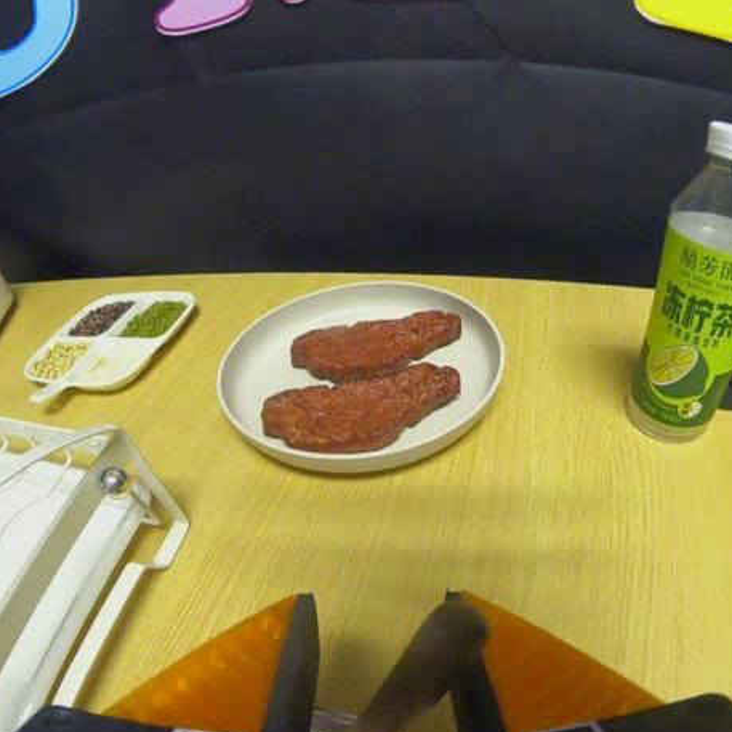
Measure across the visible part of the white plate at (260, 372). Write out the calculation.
Physical span ≈ 19.4 cm
Edges: (221, 403), (503, 352)
Span in pixels = √((503 − 221)² + (403 − 352)²) = 287 px
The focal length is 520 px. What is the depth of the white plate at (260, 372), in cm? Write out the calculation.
Distance from the camera = focal length × physical span ÷ span in pixels = 520 × 19.4 ÷ 287 = 35.1 cm
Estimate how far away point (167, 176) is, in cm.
52.7
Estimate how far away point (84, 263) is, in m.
0.64
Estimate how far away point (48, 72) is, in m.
0.42
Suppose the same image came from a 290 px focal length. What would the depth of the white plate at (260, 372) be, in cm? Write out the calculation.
Distance from the camera = focal length × physical span ÷ span in pixels = 290 × 19.4 ÷ 287 = 19.6 cm
